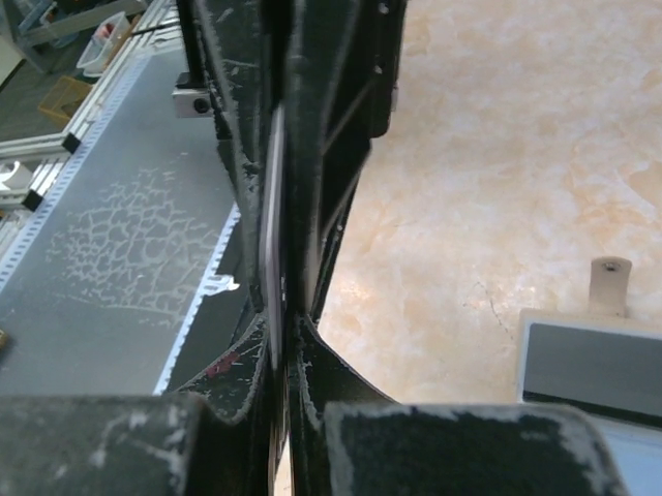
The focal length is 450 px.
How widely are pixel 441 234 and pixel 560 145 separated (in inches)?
5.16

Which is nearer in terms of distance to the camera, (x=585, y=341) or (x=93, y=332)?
(x=585, y=341)

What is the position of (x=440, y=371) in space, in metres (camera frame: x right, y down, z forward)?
(0.080, 0.092, 0.337)

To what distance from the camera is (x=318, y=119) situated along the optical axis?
0.098 metres

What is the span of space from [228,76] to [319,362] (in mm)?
66

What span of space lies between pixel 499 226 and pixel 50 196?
2.139 ft

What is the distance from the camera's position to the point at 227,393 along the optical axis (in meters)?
0.075

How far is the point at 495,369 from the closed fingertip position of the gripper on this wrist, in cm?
23.0

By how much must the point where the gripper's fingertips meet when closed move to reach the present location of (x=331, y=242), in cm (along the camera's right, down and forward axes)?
(1.5, -2.7, 29.1)

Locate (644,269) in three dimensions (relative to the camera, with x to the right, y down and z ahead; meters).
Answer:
(0.219, 0.015, 0.328)

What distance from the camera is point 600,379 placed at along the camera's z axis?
0.293 m

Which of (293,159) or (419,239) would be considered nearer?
(293,159)

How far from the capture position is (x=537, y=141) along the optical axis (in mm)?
418

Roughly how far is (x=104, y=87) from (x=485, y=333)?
0.812 meters

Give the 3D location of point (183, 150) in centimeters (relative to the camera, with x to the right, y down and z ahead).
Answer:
(-20.4, -13.5, 60.5)

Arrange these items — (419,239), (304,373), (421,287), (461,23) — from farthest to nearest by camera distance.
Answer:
(461,23)
(419,239)
(421,287)
(304,373)

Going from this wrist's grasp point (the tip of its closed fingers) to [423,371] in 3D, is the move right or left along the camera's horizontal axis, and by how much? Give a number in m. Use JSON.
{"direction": "right", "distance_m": 0.085}

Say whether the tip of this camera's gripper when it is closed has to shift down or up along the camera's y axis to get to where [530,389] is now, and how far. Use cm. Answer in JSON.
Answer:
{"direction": "down", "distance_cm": 7.2}

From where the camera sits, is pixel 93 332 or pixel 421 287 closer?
pixel 421 287

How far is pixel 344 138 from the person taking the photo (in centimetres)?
13.6

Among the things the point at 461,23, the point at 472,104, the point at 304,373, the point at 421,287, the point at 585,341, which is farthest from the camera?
the point at 461,23

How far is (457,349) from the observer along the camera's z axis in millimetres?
342

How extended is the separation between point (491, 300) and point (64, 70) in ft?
12.837

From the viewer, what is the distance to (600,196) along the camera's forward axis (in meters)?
0.369

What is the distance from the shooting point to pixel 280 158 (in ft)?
0.320

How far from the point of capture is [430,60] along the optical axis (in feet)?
1.744

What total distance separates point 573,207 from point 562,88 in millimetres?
140
